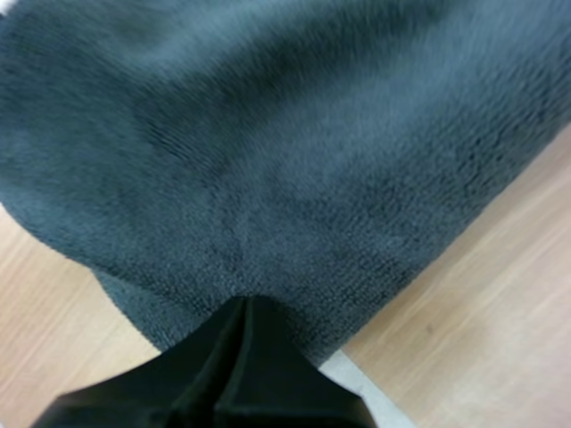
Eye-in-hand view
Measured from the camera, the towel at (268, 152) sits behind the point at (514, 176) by 22 millimetres.
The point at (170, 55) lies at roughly 117 millimetres from the camera.
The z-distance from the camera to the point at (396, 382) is 124 millimetres.
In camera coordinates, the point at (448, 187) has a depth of 96 millimetres.
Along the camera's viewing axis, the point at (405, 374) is 123 millimetres out.
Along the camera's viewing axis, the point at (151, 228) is 124 millimetres out.
